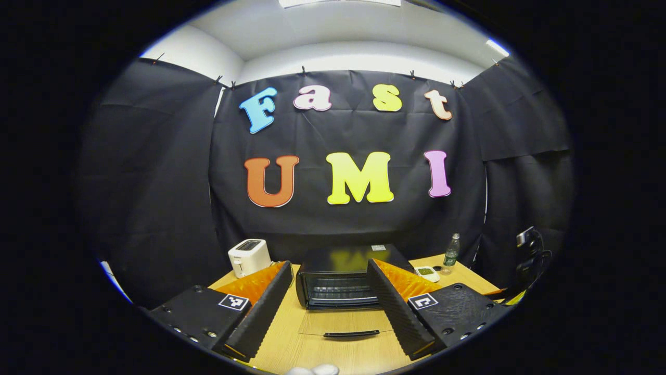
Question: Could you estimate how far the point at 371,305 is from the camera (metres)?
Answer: 0.365 metres

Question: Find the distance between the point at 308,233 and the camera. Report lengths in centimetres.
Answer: 74.5 centimetres

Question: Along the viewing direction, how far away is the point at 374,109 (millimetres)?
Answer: 767 millimetres

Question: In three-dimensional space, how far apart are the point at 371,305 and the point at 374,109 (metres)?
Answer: 0.970 metres

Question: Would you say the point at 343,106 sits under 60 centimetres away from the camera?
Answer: no

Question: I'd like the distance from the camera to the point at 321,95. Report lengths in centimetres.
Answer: 77.9 centimetres

